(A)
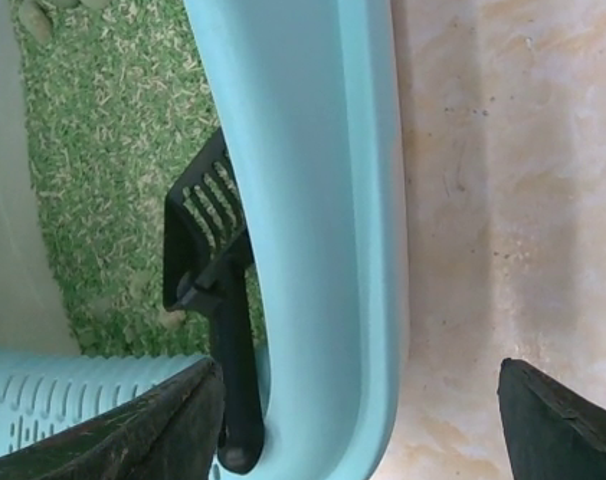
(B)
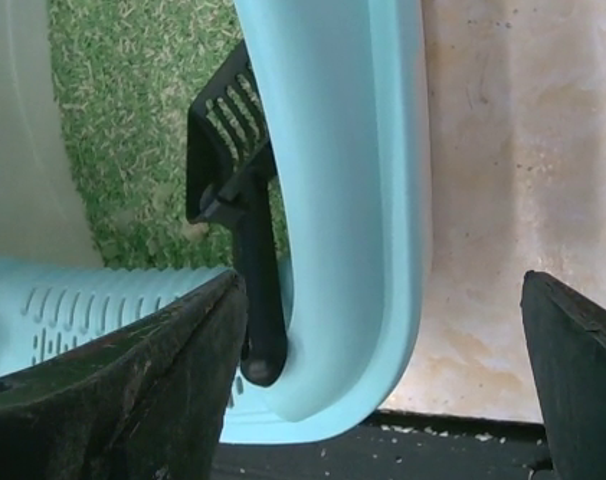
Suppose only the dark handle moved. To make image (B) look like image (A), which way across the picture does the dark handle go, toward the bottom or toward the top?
toward the bottom

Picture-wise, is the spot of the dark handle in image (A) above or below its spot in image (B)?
below

